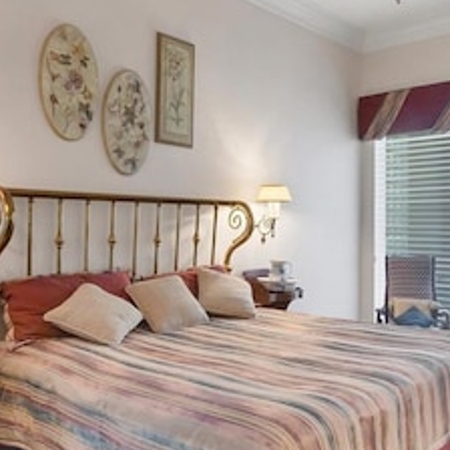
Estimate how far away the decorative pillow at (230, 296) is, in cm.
341.0
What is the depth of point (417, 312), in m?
4.477
